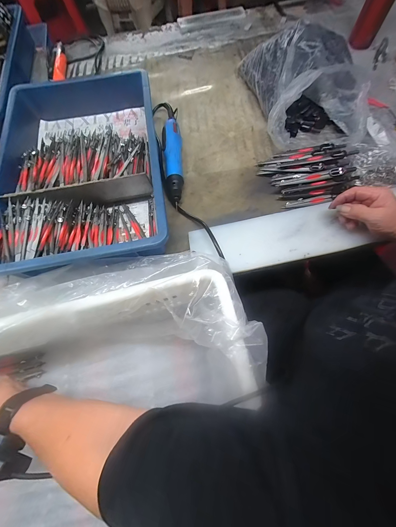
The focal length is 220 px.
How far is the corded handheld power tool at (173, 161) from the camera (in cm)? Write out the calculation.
Edges: (171, 118), (175, 205)
Actual size across the view ≈ 18.0 cm
Apparent size = √((175 − 171)² + (205 − 118)²) = 87 px
Depth = focal length × actual size / apparent size = 220 × 18.0 / 87 = 45.5 cm
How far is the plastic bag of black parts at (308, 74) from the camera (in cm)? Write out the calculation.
Edges: (243, 81), (368, 81)
Actual size across the view ≈ 26.5 cm
Apparent size = 368 − 243 = 125 px
Depth = focal length × actual size / apparent size = 220 × 26.5 / 125 = 46.6 cm
